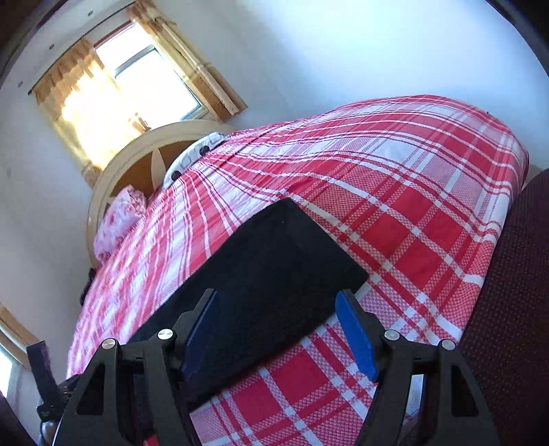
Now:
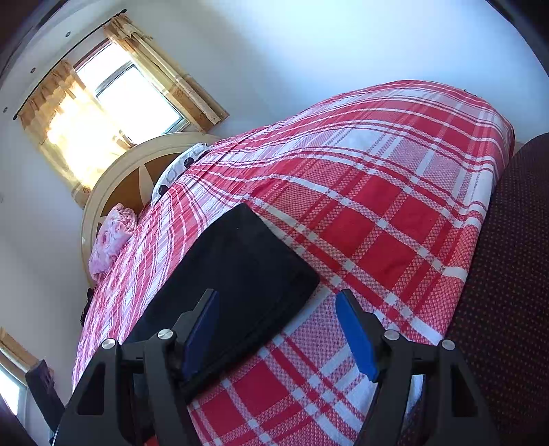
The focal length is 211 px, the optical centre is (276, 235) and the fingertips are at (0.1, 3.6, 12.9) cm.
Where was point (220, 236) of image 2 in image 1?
[264, 228]
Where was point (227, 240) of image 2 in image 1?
[271, 232]
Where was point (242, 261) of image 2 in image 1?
[291, 255]
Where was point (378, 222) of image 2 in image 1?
[412, 230]
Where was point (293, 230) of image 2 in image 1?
[336, 229]
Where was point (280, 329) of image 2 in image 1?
[324, 321]
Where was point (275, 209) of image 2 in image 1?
[316, 207]
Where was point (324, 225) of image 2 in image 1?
[365, 227]
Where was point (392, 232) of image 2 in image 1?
[424, 239]
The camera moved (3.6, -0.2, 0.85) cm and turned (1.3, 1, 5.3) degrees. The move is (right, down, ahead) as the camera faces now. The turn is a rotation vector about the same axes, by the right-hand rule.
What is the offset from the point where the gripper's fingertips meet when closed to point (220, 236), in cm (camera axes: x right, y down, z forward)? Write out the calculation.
Same point in image 1: (264, 228)
Lens distortion: small
Without the rotation = (264, 228) rotated by (-1.3, -1, -5.3) degrees = (260, 234)
Parallax in x = 260 - 220 = 40 px
Pixels from centre = 260 - 276 = -16 px
Depth = (focal length * move right - pixels from centre * move ahead) / parallax = (211 * 3.6 - (-16) * 0.85) / 40 = (759.6 - (-13.6)) / 40 = 773.2 / 40 = 19.3 cm
Right of the camera = (x - centre x) * depth / focal length = (220 - 276) * 19.3 / 211 = -5.1 cm
Down from the camera = (y - centre y) * depth / focal length = (236 - 235) * 19.3 / 211 = 0.1 cm
From the fingertips = (right, down, depth) - fingertips = (-5.1, 0.1, 19.3) - (0.1, 3.6, 12.9) = (-5.2, -3.5, 6.4) cm
Between the fingers? no
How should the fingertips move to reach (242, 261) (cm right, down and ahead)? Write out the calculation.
Same point in image 1: (291, 255)
Lens distortion: small
Without the rotation = (291, 255) rotated by (-1.3, -1, -5.3) degrees = (289, 259)
Parallax in x = 289 - 242 = 47 px
Pixels from centre = 289 - 276 = 13 px
Depth = (focal length * move right - pixels from centre * move ahead) / parallax = (211 * 3.6 - 13 * 0.85) / 47 = (759.6 - 11.05) / 47 = 748.55 / 47 = 15.9 cm
Right of the camera = (x - centre x) * depth / focal length = (242 - 276) * 15.9 / 211 = -2.6 cm
Down from the camera = (y - centre y) * depth / focal length = (261 - 235) * 15.9 / 211 = 2.0 cm
From the fingertips = (right, down, depth) - fingertips = (-2.6, 2.0, 15.9) - (0.1, 3.6, 12.9) = (-2.7, -1.6, 3.0) cm
Between the fingers? no
